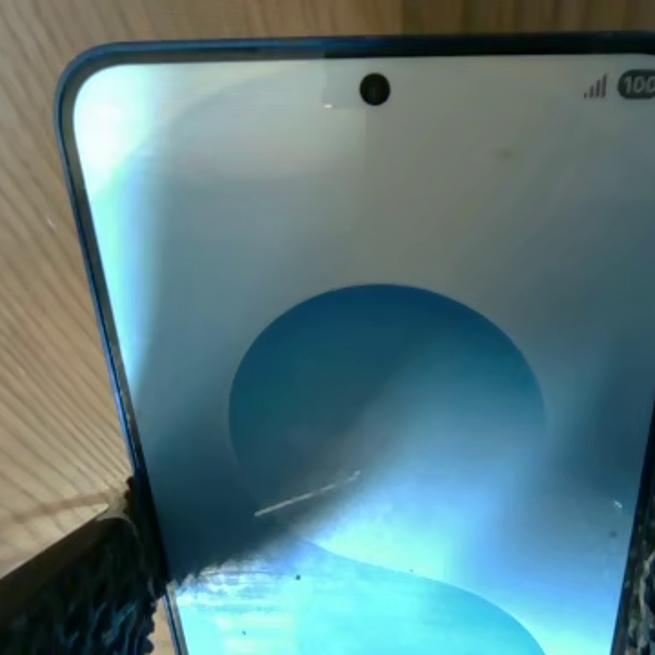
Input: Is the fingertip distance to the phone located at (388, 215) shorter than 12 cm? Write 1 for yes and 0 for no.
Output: 1
